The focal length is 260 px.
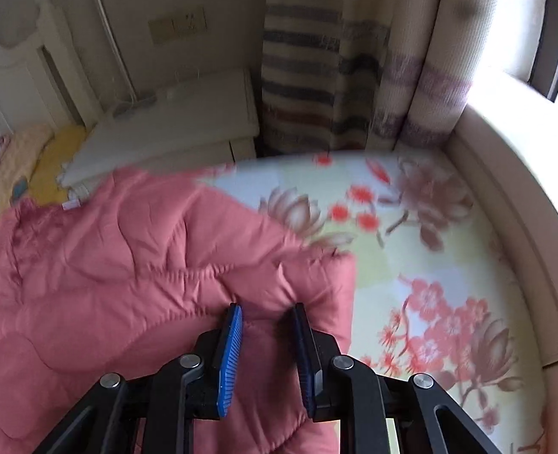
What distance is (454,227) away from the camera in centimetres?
17.6

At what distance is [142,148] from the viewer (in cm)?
52.6

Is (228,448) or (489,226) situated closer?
(228,448)

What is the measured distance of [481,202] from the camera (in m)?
0.186

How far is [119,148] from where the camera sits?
1.789ft

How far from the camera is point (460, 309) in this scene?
0.139m

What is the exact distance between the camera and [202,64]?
699mm

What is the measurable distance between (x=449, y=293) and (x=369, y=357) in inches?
2.84

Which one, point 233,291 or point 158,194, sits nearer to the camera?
point 233,291

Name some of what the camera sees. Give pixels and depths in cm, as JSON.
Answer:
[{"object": "floral bed", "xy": [435, 265], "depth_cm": 15.9}]

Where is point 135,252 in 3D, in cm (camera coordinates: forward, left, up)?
(14.5, 8.8, -1.4)

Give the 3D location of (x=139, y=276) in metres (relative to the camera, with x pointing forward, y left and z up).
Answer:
(0.135, 0.080, -0.027)

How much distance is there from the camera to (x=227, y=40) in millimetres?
654

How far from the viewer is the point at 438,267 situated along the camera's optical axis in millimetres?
158

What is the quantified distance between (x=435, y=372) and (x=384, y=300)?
5.7 cm

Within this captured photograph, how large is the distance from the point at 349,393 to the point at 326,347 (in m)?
0.023

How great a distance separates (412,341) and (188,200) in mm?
169

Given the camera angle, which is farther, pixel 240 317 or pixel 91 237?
pixel 91 237
